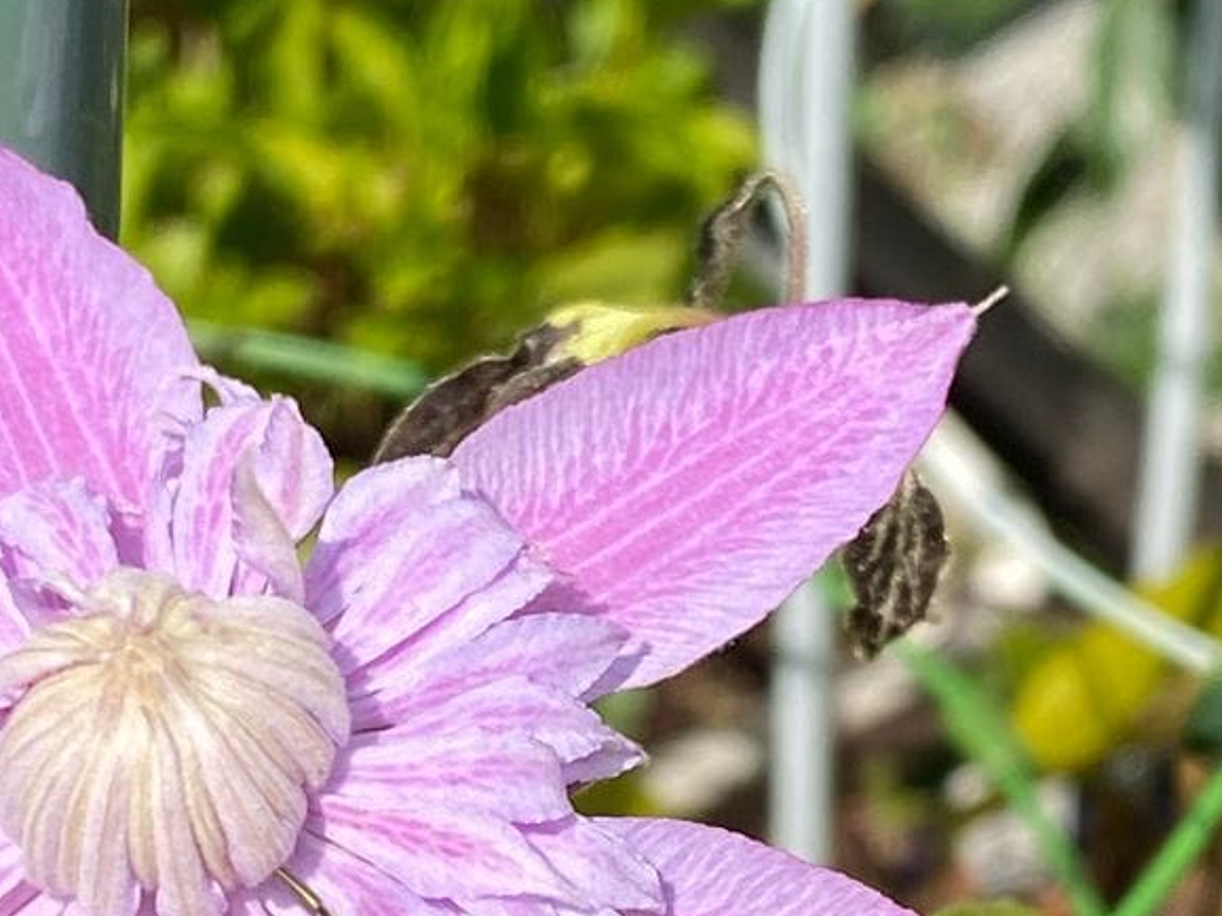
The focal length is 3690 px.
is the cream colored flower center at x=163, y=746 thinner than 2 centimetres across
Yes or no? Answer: No
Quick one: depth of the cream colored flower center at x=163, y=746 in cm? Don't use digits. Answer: Thirty-two centimetres
